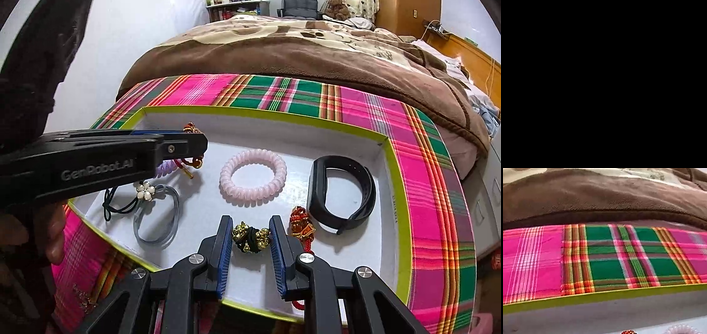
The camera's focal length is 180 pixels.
- the brown blanket at pixel (576, 192) range from camera: 0.570 m
- estimated 3D distance, the spot at pixel (663, 214) to the spot at pixel (648, 265): 0.431 m
- spatial distance the spot at pixel (706, 224) to the brown blanket at pixel (576, 192): 0.501 m
- the spot at pixel (648, 265) range from camera: 0.225 m
- the spot at pixel (706, 224) depth from viewpoint: 0.649 m
- lens-to-spot at pixel (581, 185) distance: 0.606 m
